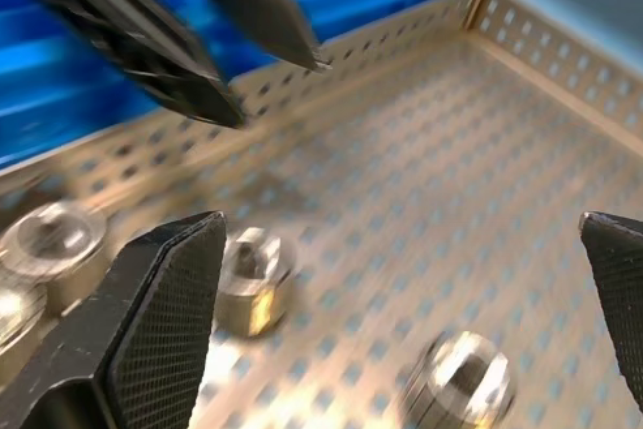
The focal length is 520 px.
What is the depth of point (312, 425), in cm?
17.9
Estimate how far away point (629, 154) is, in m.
0.310
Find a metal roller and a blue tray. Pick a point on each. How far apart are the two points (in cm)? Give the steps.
Metal roller: at (462, 387), depth ≈ 19.2 cm
Blue tray: at (12, 68), depth ≈ 17.7 cm
Offset in the image plane ≈ 19.7 cm
Depth offset = 19.2 - 17.7 = 1.5 cm
Distance = √(offset in the image plane² + depth offset²) = √(19.7² + 1.5²) = 19.8 cm
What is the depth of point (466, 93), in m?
0.317
